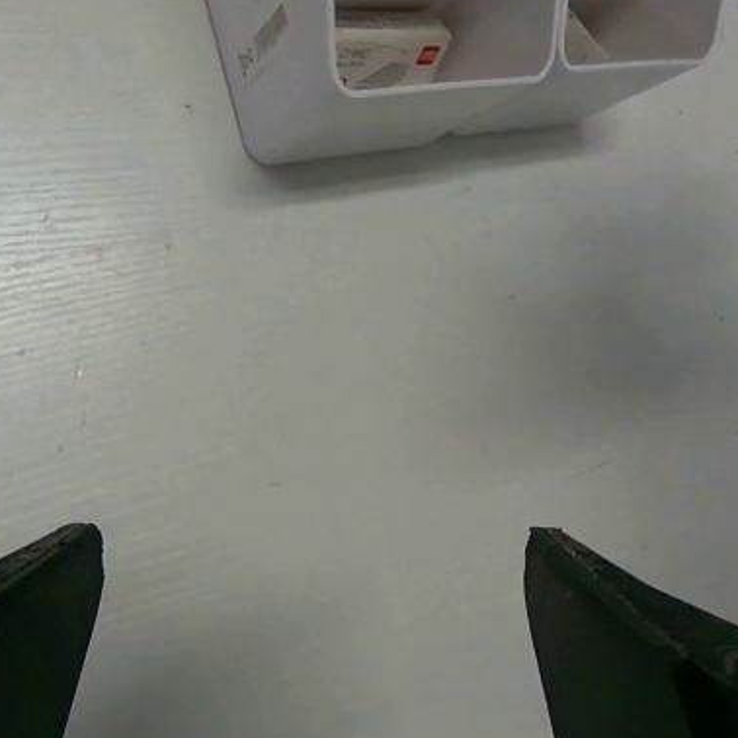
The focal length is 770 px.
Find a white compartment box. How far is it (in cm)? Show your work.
Location: (504, 77)
Opposite edges: (225, 72), (682, 72)
Apparent size = 682 - 225 = 457 px
True size ≈ 18.8 cm
Depth = focal length · true size / apparent size = 770 · 18.8 / 457 = 31.7 cm
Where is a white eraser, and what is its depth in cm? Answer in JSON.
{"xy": [383, 49], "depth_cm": 28.7}
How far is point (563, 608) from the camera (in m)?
0.123
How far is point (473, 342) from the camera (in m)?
0.346
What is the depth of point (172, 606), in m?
0.280
